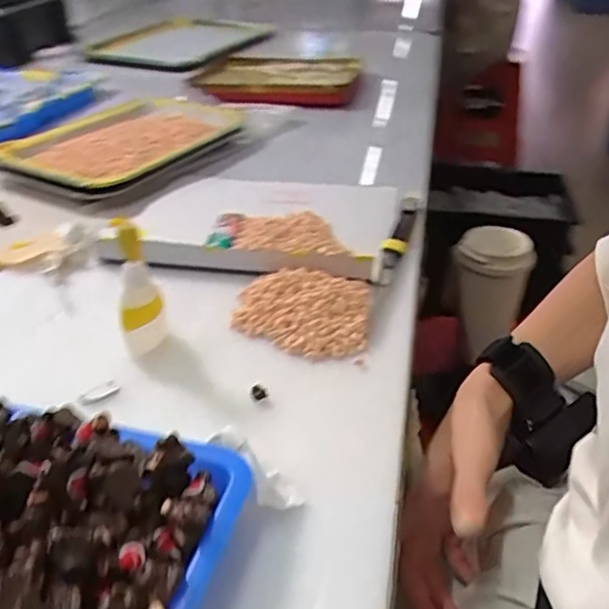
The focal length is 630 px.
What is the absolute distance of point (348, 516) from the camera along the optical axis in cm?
31.6

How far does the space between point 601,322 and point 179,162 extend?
1.472ft

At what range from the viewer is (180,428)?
0.371m

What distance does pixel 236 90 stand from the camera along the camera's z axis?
3.135 ft

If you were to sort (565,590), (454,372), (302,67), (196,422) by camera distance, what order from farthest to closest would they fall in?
(302,67) → (454,372) → (196,422) → (565,590)

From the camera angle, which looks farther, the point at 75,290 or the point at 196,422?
the point at 75,290

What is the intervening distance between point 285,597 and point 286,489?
0.196 ft

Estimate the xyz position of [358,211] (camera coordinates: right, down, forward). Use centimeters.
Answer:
(5.4, -9.3, 63.2)

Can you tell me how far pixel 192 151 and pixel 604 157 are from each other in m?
2.229

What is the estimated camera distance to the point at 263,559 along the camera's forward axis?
0.951 ft

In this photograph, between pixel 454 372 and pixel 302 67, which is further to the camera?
pixel 302 67

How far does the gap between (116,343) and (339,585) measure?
30.7 centimetres

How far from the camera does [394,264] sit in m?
0.516

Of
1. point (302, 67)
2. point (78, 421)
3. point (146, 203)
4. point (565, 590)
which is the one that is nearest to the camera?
point (565, 590)

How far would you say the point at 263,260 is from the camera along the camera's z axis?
1.640 feet

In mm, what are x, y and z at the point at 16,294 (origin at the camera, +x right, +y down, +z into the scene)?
(-226, -7, 495)

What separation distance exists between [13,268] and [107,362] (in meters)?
0.107

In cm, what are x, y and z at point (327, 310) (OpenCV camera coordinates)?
(1.6, 0.4, 44.0)

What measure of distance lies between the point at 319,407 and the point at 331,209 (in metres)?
0.284

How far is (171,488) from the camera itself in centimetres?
30.2

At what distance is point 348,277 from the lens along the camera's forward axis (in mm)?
485

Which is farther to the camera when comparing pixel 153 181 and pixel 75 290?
pixel 153 181

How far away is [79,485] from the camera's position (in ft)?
0.883
